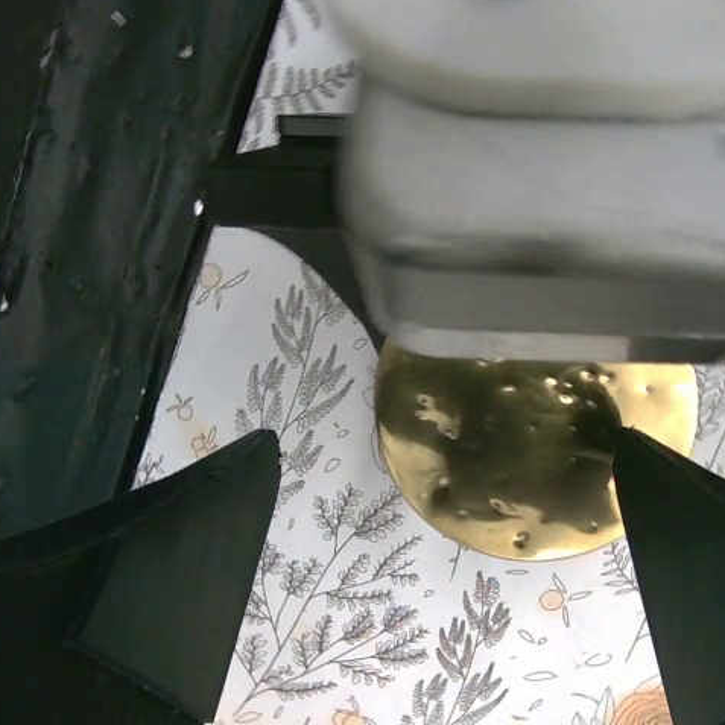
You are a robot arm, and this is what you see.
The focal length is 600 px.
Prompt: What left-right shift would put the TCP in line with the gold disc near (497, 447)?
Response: Right 0.5 inches.

